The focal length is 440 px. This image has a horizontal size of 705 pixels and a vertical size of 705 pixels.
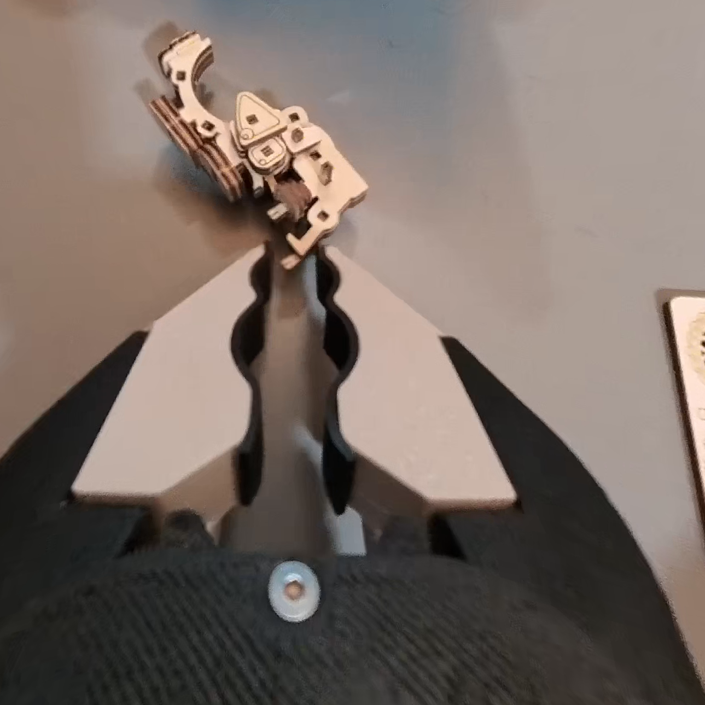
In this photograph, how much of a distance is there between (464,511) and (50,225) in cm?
15.4

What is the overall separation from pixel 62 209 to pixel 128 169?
0.089 feet

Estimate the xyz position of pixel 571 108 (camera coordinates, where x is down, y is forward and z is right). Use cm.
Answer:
(-10.3, 18.1, 8.9)

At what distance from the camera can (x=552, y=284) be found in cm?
17.0

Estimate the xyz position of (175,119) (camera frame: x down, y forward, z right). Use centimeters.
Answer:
(-7.6, 12.7, -5.8)

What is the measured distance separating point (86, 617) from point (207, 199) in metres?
0.133

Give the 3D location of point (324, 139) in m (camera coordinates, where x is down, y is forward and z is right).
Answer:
(-0.071, 0.135, -0.010)

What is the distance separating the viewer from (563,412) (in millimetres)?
165

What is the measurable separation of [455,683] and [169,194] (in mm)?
152

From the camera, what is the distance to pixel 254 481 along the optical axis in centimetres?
7.9

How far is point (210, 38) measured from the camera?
155mm

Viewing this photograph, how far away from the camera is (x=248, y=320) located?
9.8 centimetres

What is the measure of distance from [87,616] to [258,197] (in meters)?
0.134

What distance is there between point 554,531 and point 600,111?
18.6 centimetres

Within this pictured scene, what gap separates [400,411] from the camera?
8.1 cm

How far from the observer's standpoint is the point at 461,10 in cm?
17.8

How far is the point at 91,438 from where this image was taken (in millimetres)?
69

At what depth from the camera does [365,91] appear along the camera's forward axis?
0.165 metres
